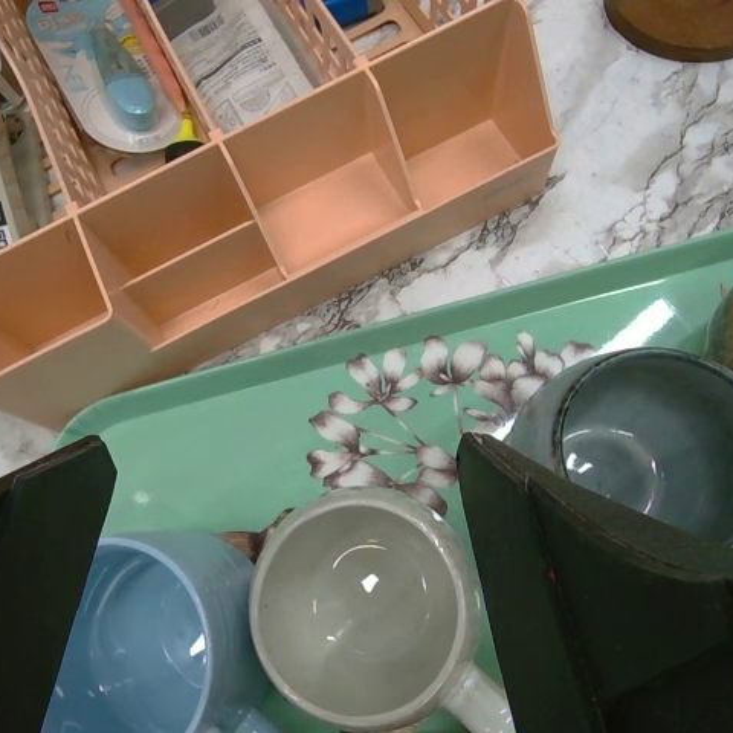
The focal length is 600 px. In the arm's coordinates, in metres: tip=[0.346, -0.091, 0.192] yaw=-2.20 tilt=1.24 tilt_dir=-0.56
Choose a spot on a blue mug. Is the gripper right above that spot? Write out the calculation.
Blue mug: at (159, 660)
Spot straight below the gripper: (333, 502)
Error right in the image ≈ -0.102 m
Error up in the image ≈ -0.064 m
Image right, in the arm's axes = (cos(yaw), sin(yaw)) = (cos(-2.20), sin(-2.20)) = (-0.589, -0.808)
Image up, in the arm's axes = (-sin(yaw), cos(yaw)) = (0.808, -0.589)
Move = error right · image right + error up · image up = -0.102 · (-0.589, -0.808) + (-0.064) · (0.808, -0.589) = (0.008, 0.120) m
Target = tip + move = (0.346, -0.091) + (0.008, 0.120) = (0.354, 0.029) m
Length of the move = √(0.008² + 0.120²) = 0.120 m
Lined up (within 0.02 m)? 0.120 ≥ 0.02, so no
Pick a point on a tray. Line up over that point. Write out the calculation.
Tray: at (217, 449)
Spot straight below the gripper: (333, 502)
Error right in the image ≈ -0.075 m
Error up in the image ≈ 0.043 m
Image right, in the arm's axes = (cos(yaw), sin(yaw)) = (cos(-2.20), sin(-2.20)) = (-0.589, -0.808)
Image up, in the arm's axes = (-sin(yaw), cos(yaw)) = (0.808, -0.589)
Move = error right · image right + error up · image up = -0.075 · (-0.589, -0.808) + 0.043 · (0.808, -0.589) = (0.079, 0.035) m
Target = tip + move = (0.346, -0.091) + (0.079, 0.035) = (0.425, -0.056) m
Length of the move = √(0.079² + 0.035²) = 0.086 m
Lined up before moving (within 0.02 m)? 0.086 ≥ 0.02, so no
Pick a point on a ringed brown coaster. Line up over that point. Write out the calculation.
Ringed brown coaster: at (671, 29)
Spot straight below the gripper: (333, 502)
Error right in the image ≈ 0.204 m
Error up in the image ≈ 0.289 m
Image right, in the arm's axes = (cos(yaw), sin(yaw)) = (cos(-2.20), sin(-2.20)) = (-0.589, -0.808)
Image up, in the arm's axes = (-sin(yaw), cos(yaw)) = (0.808, -0.589)
Move = error right · image right + error up · image up = 0.204 · (-0.589, -0.808) + 0.289 · (0.808, -0.589) = (0.113, -0.335) m
Target = tip + move = (0.346, -0.091) + (0.113, -0.335) = (0.459, -0.426) m
Length of the move = √(0.113² + (-0.335)²) = 0.354 m
Lined up before moving (within 0.02 m)? 0.354 ≥ 0.02, so no
